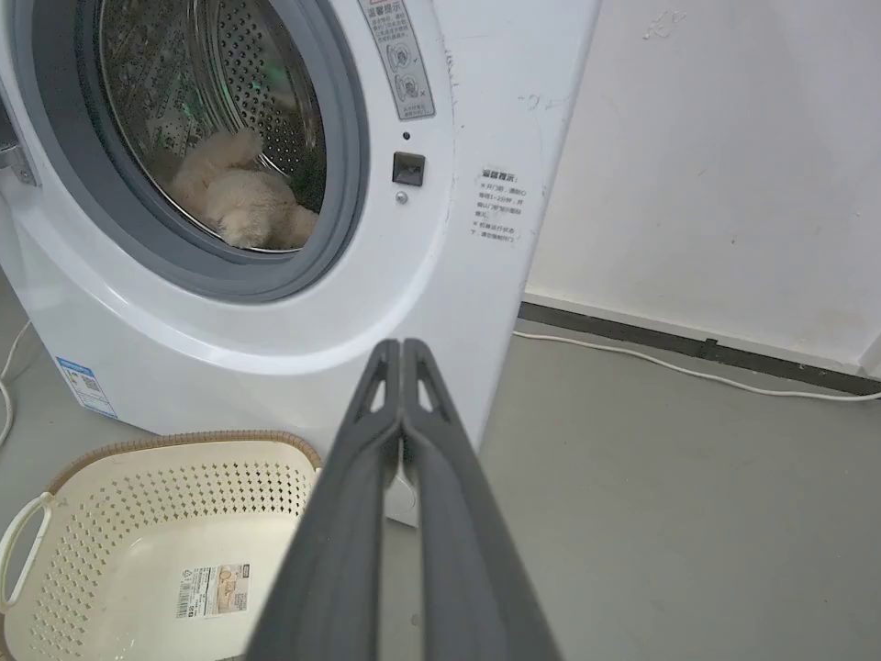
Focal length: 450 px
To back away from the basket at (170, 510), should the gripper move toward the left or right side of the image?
Right
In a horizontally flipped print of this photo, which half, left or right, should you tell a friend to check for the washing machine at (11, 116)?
Right
